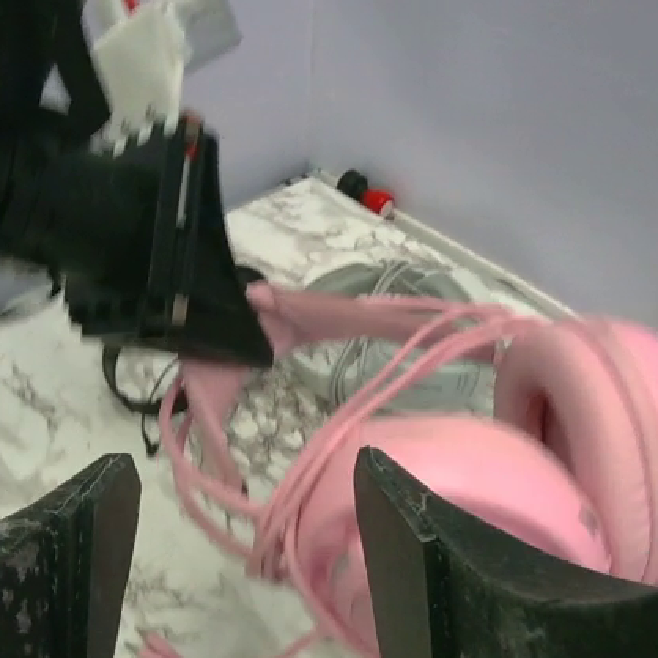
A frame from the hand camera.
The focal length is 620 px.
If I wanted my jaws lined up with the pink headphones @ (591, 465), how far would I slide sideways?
113 millimetres right
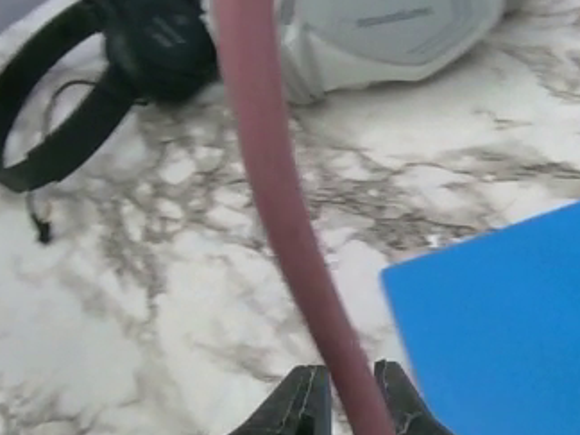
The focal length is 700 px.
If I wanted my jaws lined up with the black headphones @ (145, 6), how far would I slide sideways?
134 millimetres left
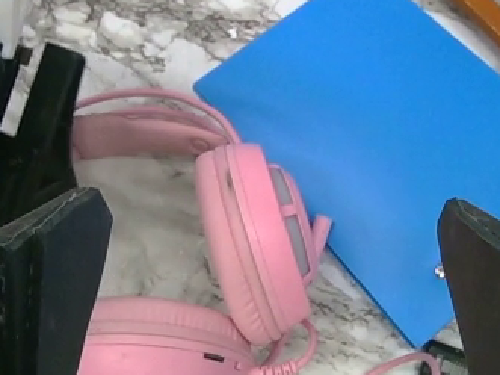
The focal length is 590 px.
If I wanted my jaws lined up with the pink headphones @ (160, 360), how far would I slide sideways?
50 millimetres left
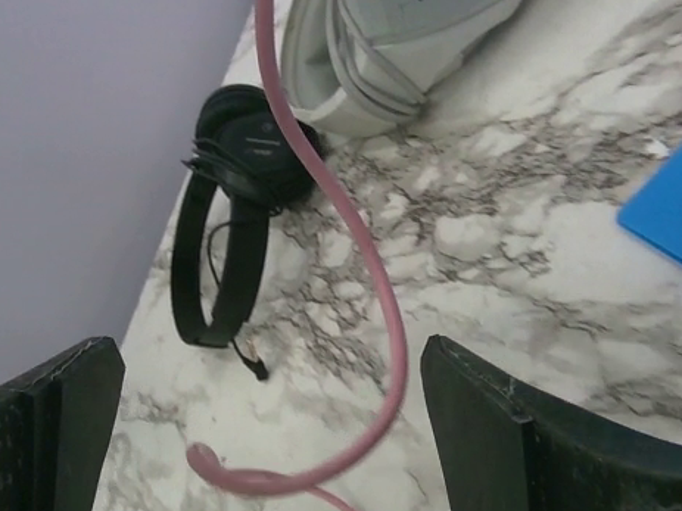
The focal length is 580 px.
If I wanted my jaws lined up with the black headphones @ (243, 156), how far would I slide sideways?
20 millimetres left
